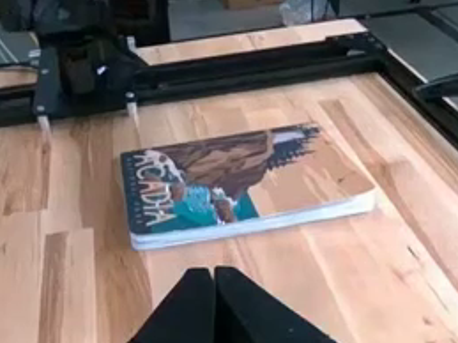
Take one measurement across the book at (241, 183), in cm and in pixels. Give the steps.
True size: about 21.5 cm
Opposite edges: (127, 202), (355, 165)
Size in pixels = sqrt((355 - 127)^2 + (202 - 165)^2) = 231 px
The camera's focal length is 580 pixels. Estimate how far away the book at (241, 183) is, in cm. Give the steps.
Depth = focal length * true size / size in pixels = 580 * 21.5 / 231 = 54.0 cm
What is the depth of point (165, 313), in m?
0.083
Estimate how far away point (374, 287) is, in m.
0.429
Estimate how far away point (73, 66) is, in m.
0.673
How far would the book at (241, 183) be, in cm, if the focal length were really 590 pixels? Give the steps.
Depth = focal length * true size / size in pixels = 590 * 21.5 / 231 = 54.9 cm
